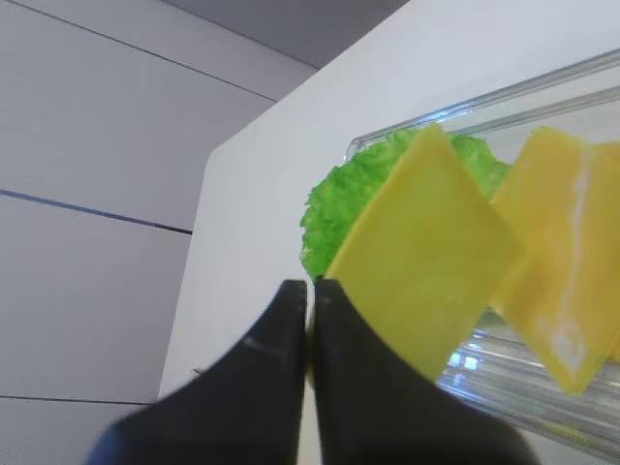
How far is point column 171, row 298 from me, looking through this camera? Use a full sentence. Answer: The distance from the camera to point column 171, row 298 is 1130mm.
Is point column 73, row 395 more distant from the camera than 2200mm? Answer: no
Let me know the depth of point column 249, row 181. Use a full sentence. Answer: Seen from the camera, point column 249, row 181 lies at a depth of 667mm.
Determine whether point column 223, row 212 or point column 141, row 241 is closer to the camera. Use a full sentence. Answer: Of the two, point column 223, row 212 and point column 141, row 241, the one nearest the camera is point column 223, row 212.
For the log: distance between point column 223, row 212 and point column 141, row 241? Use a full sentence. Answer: The direct distance between point column 223, row 212 and point column 141, row 241 works out to 460mm.
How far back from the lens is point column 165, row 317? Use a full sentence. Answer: The distance between the camera and point column 165, row 317 comes out to 1118mm.
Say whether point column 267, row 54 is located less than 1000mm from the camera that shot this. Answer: no
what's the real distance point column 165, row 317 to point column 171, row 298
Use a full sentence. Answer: The estimated distance from point column 171, row 298 to point column 165, row 317 is 45mm.
